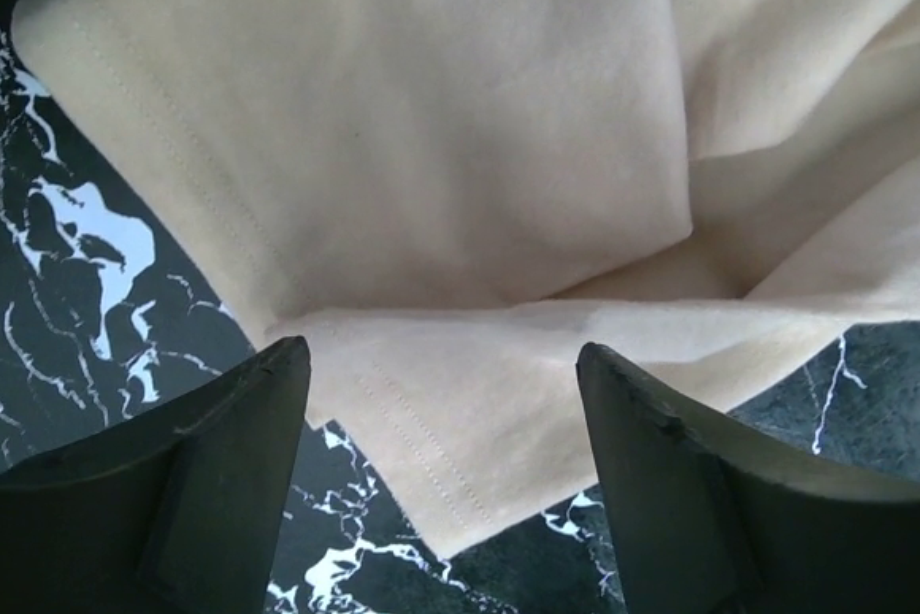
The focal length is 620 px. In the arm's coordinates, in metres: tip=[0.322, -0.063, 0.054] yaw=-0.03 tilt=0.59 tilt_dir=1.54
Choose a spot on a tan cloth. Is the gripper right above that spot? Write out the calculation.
Tan cloth: pixel (413, 118)
Spot straight below the gripper: (446, 313)
Gap right in the image ≈ -0.010 m
Gap up in the image ≈ 0.056 m
Image right, in the arm's axes = (cos(yaw), sin(yaw)) = (cos(-0.03), sin(-0.03)) = (1.000, -0.030)
Image up, in the arm's axes = (-sin(yaw), cos(yaw)) = (0.030, 1.000)
Move = gap right * image right + gap up * image up = -0.010 * (1.000, -0.030) + 0.056 * (0.030, 1.000) = (-0.008, 0.056) m
Goal = tip + move = (0.322, -0.063) + (-0.008, 0.056) = (0.314, -0.007) m
Length of the move = sqrt((-0.008)^2 + 0.056^2) = 0.057 m
Lined up (within 0.02 m)? 0.057 >= 0.02, so no
